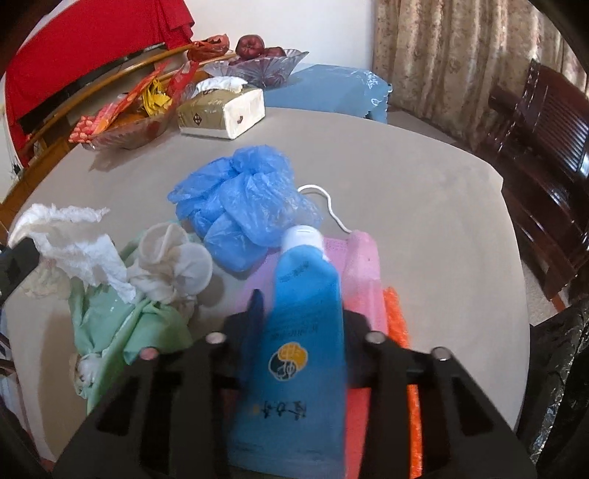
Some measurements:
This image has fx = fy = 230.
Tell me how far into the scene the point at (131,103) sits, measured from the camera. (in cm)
22.7
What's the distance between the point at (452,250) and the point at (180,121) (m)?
0.395
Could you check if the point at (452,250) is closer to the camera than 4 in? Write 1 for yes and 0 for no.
0
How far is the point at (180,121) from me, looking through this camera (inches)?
11.5
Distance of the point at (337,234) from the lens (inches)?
6.7
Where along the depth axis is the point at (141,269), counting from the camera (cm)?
8.4
